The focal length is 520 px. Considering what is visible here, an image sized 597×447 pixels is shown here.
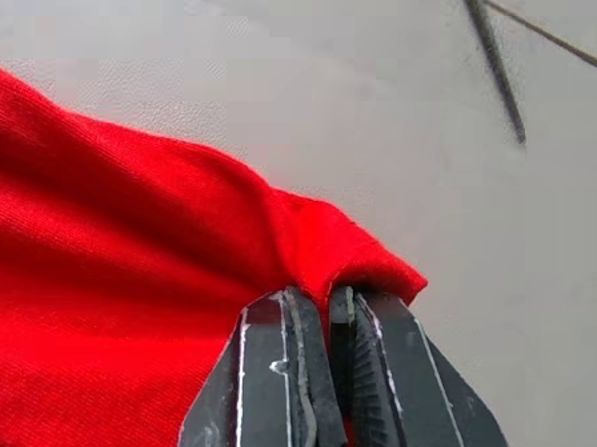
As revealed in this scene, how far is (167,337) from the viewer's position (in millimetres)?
95

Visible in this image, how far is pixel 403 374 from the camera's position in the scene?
0.218 feet

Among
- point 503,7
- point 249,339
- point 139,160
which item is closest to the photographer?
point 249,339

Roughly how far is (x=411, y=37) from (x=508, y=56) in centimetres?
2.4

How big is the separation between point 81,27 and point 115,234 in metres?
0.039

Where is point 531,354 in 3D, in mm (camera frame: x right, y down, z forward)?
(51, 29, 116)

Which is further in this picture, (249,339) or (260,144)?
(260,144)

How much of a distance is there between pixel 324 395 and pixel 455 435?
0.052ft

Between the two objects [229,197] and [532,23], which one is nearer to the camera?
[229,197]

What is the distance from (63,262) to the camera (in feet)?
0.301

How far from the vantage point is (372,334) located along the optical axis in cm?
7.3

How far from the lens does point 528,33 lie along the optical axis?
12.4 centimetres

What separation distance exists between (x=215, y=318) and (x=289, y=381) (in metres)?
0.035

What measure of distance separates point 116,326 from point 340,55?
7.1 centimetres

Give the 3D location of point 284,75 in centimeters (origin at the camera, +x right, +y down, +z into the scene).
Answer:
(-0.3, -3.0, 10.6)

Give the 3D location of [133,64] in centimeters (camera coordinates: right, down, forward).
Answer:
(-3.1, -3.0, 9.8)

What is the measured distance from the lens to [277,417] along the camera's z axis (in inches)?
2.42

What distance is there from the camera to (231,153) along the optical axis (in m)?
0.100

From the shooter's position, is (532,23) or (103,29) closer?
(103,29)

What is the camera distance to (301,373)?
2.66 inches

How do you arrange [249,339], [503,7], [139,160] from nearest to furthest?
[249,339], [139,160], [503,7]

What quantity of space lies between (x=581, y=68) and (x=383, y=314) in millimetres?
90

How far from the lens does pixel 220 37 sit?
10.4 centimetres
